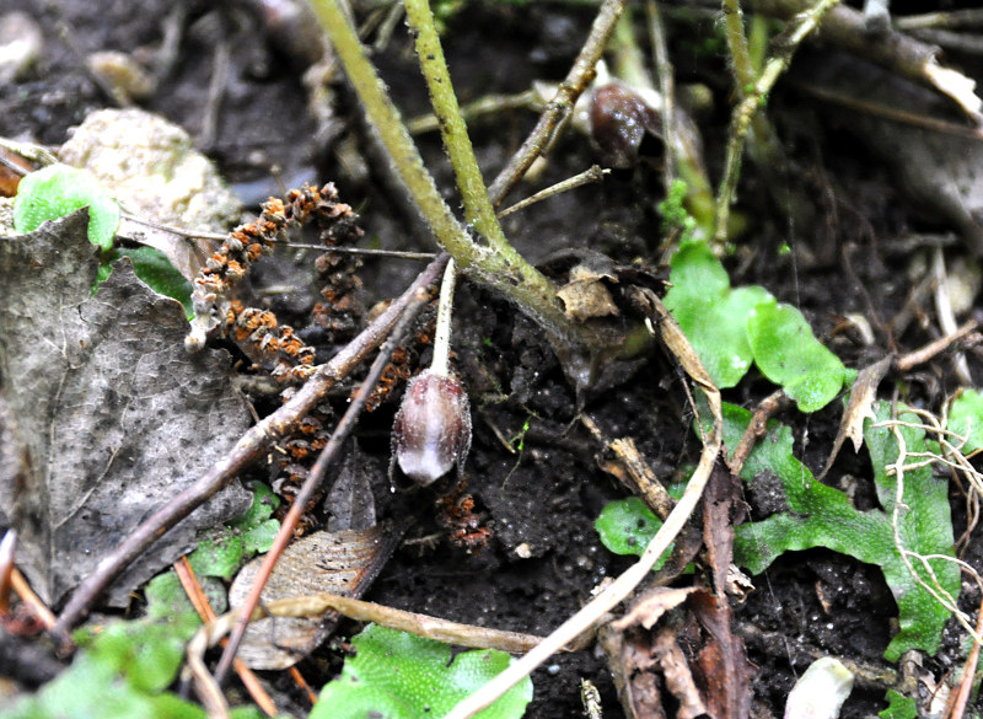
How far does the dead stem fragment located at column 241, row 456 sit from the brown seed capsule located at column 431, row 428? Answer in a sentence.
The dead stem fragment located at column 241, row 456 lies at a distance from the brown seed capsule located at column 431, row 428 of about 2.1 cm.
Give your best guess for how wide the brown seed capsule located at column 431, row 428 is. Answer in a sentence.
A grasp on the brown seed capsule located at column 431, row 428 requires a jaw opening of about 0.9 cm.
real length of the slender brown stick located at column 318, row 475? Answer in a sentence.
From one end to the other, the slender brown stick located at column 318, row 475 is roughly 5.2 cm.
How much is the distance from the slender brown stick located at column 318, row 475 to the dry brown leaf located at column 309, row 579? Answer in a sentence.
The distance separating the slender brown stick located at column 318, row 475 and the dry brown leaf located at column 309, row 579 is roughly 1.4 cm.
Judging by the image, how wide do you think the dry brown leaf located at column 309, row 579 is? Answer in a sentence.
A gripper closing on the dry brown leaf located at column 309, row 579 needs an opening of about 1.1 cm.
